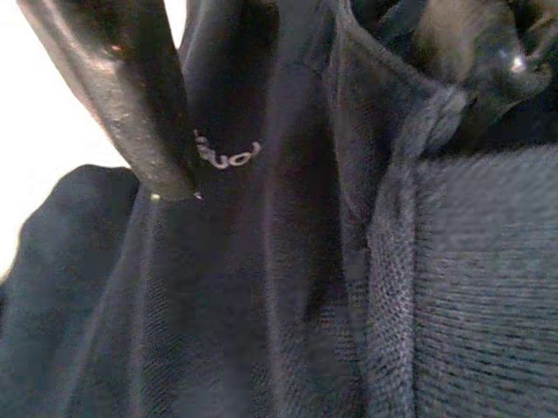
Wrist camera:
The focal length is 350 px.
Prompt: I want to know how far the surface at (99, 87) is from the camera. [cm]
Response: 5.8 cm.

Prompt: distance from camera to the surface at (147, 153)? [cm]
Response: 7.1 cm.

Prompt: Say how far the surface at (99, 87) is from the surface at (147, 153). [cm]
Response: 1.6 cm.

